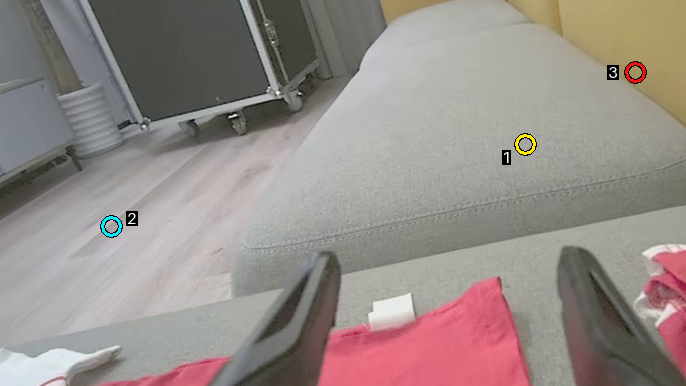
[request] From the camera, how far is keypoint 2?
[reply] About 2.01 meters
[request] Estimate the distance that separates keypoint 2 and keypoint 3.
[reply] About 1.76 meters
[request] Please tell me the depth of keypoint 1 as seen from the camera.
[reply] About 0.58 meters
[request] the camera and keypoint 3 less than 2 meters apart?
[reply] Yep
